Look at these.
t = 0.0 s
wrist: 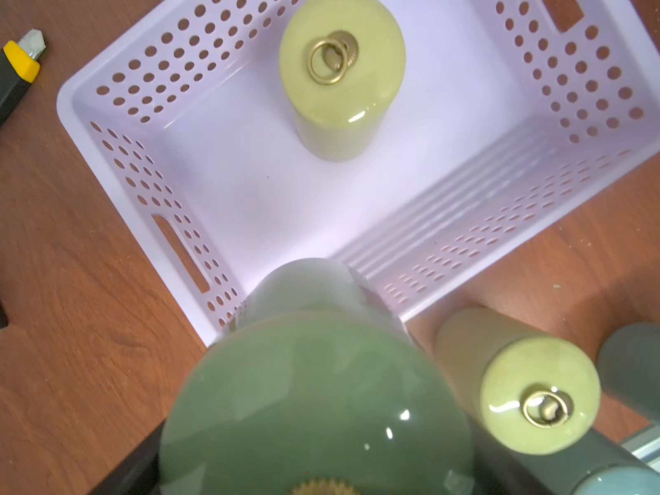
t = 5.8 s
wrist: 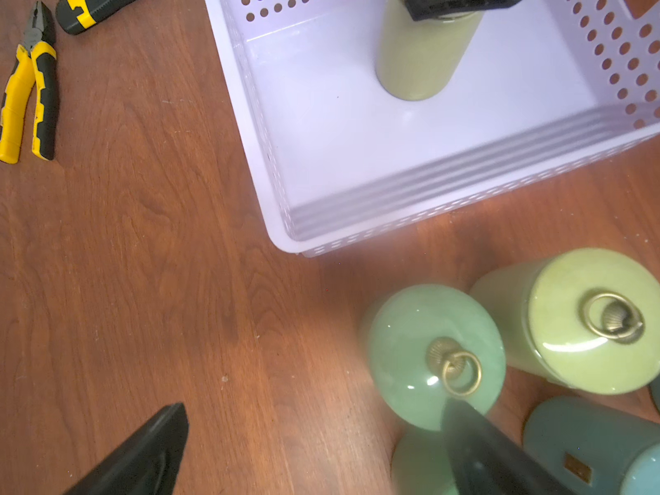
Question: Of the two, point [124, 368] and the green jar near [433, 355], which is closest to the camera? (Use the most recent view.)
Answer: The green jar near [433, 355]

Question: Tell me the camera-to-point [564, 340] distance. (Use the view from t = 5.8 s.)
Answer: 16.2 centimetres

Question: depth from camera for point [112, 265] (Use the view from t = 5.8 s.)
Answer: 26.1 centimetres

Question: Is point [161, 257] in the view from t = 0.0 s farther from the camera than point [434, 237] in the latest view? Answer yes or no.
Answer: No

